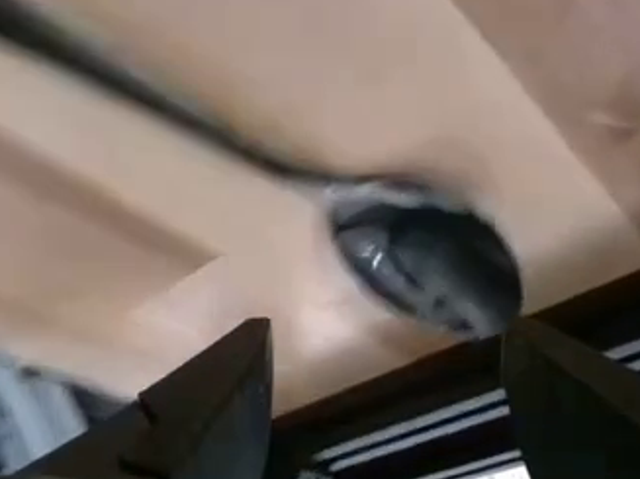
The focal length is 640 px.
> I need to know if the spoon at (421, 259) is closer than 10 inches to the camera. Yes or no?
Yes
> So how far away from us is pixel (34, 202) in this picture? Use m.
0.155 meters
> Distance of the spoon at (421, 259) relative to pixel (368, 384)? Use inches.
3.2 inches
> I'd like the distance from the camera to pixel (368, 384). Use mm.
240 millimeters
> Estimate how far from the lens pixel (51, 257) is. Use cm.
17.3 centimeters
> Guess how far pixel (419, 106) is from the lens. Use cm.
13.5 centimeters
